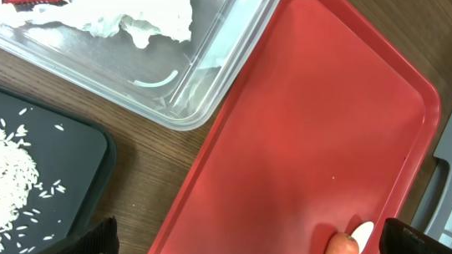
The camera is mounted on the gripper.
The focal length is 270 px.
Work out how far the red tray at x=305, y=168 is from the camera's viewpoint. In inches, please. 12.7in
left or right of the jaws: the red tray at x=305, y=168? right
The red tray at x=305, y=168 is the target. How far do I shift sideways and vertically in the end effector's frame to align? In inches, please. 2.5in to the right, 4.1in down
